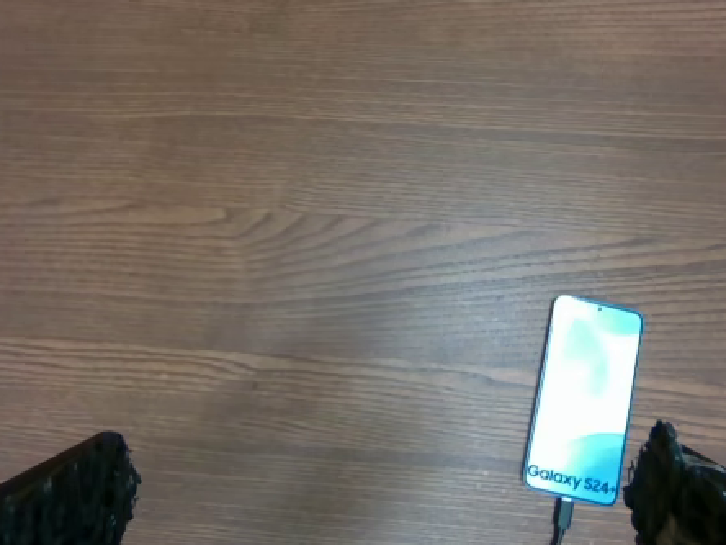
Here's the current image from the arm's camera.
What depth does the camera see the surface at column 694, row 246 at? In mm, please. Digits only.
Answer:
448
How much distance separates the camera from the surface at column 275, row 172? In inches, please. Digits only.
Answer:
18.8
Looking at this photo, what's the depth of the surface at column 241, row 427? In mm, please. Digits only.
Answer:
436
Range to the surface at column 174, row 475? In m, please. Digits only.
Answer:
0.431
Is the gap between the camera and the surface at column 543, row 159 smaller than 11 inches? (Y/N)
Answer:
N
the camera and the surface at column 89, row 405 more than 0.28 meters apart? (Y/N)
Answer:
Y
